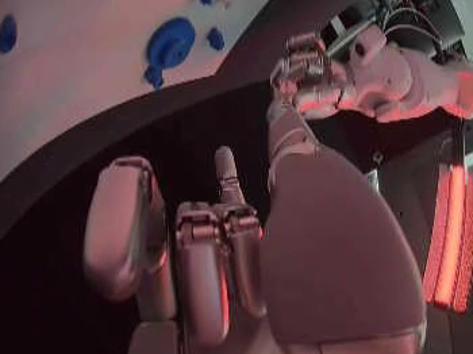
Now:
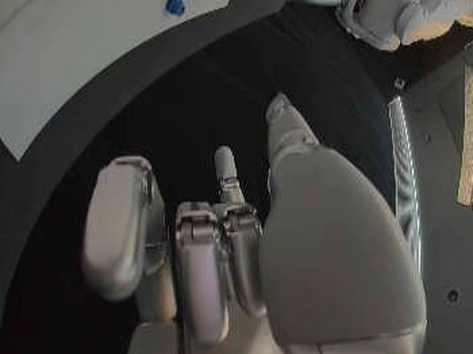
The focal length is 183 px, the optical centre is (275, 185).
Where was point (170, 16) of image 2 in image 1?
[148, 85]
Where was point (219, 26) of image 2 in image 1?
[204, 91]
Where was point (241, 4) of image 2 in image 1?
[228, 75]
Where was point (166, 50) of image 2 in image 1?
[144, 111]
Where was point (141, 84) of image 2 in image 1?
[114, 139]
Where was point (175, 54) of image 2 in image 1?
[153, 114]
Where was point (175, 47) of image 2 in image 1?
[153, 109]
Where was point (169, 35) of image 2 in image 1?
[148, 99]
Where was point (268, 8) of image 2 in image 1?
[257, 76]
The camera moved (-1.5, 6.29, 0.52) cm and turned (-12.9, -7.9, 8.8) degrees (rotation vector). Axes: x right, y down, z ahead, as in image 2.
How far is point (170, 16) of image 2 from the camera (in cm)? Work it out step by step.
Match in image 1: (148, 85)
Lens distortion: too large to triangulate
Estimated depth ~ 19.4 cm
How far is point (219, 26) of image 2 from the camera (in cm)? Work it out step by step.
Match in image 1: (204, 91)
Lens distortion: too large to triangulate
Estimated depth ~ 35.9 cm
